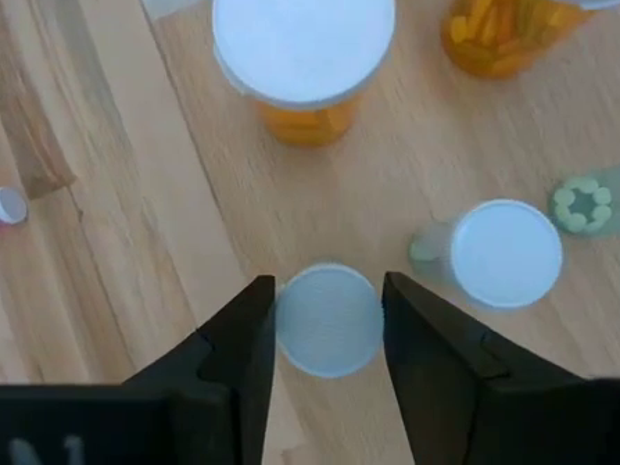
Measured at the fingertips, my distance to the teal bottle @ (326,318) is 0.6 centimetres.
